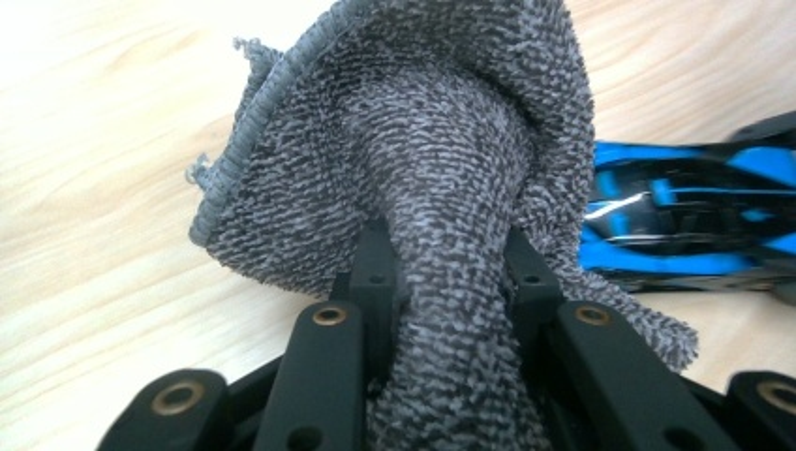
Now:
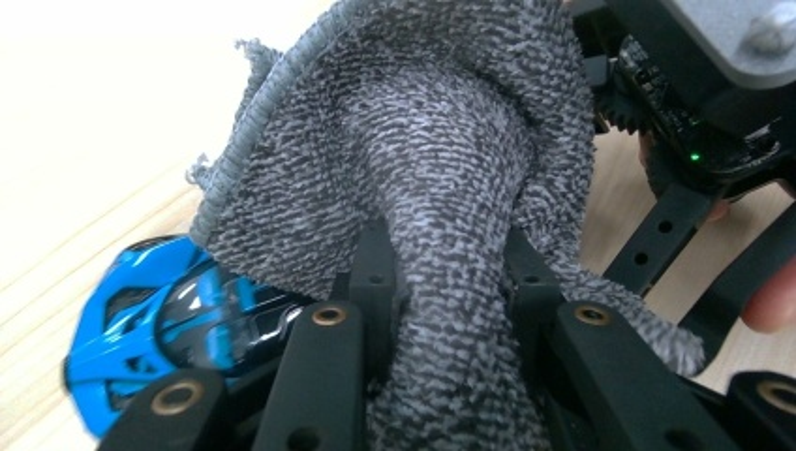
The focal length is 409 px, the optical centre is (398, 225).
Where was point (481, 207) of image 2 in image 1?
moved
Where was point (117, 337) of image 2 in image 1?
hidden
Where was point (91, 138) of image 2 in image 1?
hidden
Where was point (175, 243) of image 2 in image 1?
hidden
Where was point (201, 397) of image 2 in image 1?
on the gripper
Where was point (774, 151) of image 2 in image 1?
moved
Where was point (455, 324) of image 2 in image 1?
moved
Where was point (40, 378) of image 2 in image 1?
hidden
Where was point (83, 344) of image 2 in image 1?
hidden
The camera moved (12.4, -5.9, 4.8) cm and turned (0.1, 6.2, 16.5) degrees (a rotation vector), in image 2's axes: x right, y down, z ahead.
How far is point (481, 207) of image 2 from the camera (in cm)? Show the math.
Same point in image 1: it moved, so can't triangulate
Depth ≈ 8.0 cm
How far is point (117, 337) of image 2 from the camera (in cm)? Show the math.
Same point in image 1: hidden, so can't triangulate
Depth ≈ 12.7 cm
